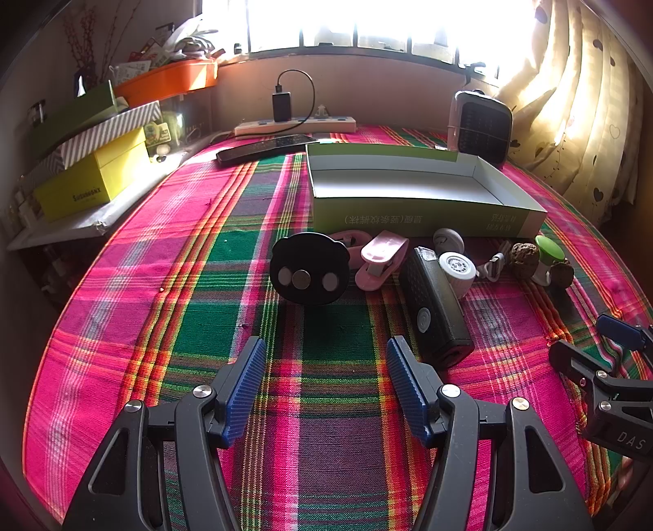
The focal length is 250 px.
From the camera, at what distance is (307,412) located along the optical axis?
0.335ft

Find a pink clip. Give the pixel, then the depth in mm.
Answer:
(381,259), 138 mm

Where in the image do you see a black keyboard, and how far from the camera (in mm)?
(265,149), 337 mm

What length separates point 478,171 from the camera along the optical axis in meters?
0.283

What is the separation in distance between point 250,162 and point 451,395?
1.184 feet

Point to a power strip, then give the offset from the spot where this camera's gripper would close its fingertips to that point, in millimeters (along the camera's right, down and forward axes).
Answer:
(330, 125), offset (9, -346, 319)

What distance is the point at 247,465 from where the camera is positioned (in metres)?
0.082

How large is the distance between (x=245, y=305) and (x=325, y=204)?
0.271 ft

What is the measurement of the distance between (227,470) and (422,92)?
0.765 m

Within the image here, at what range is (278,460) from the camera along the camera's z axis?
0.085 metres

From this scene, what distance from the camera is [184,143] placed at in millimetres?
460

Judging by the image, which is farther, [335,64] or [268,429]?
[335,64]

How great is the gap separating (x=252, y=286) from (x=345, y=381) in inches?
3.32

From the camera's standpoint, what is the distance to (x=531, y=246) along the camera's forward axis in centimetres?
14.8

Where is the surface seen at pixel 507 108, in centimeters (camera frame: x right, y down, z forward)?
(30.9, -29.0, 27.1)

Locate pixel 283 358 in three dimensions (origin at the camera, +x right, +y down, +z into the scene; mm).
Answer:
(-22, 41, 122)

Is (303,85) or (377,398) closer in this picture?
(377,398)

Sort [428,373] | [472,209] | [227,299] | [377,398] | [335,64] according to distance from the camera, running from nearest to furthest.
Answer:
1. [428,373]
2. [377,398]
3. [227,299]
4. [472,209]
5. [335,64]

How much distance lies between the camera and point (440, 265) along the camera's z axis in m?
0.133

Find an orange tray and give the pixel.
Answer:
(167, 81)

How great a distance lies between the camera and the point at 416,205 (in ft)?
0.552
